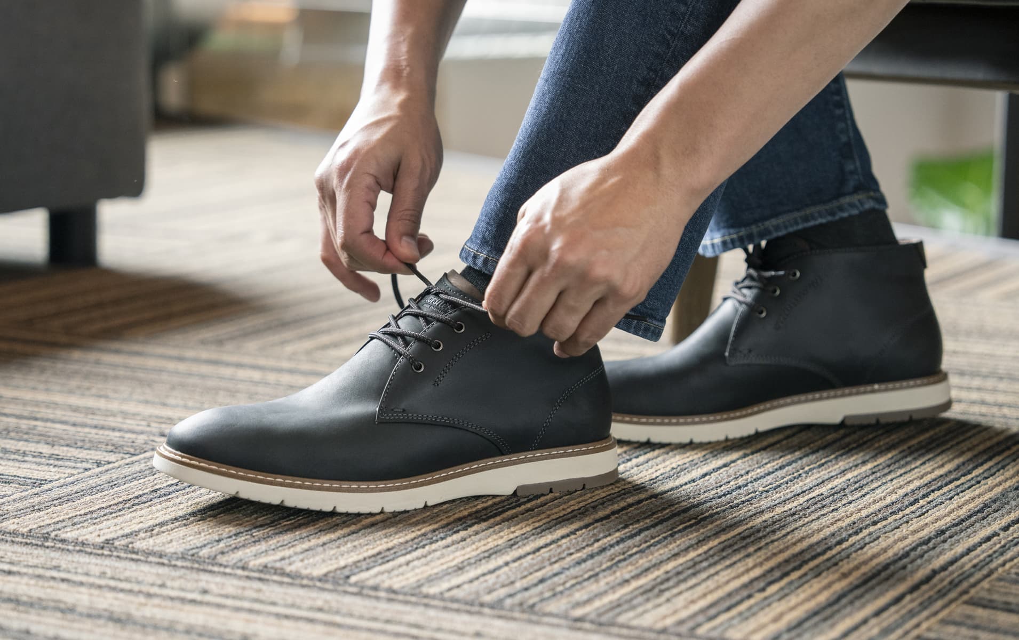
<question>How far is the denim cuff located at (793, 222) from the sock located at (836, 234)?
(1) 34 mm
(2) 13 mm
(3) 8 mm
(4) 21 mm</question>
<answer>1</answer>
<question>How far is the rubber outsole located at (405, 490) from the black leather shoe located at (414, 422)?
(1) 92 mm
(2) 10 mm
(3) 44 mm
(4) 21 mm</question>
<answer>3</answer>
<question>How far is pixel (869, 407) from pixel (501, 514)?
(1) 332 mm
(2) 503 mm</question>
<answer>1</answer>
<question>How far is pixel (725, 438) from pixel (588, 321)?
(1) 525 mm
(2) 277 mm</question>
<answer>2</answer>
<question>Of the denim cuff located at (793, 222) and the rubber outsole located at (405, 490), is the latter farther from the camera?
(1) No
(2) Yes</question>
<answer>1</answer>
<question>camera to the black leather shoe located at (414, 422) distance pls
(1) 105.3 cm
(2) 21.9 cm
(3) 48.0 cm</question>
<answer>1</answer>
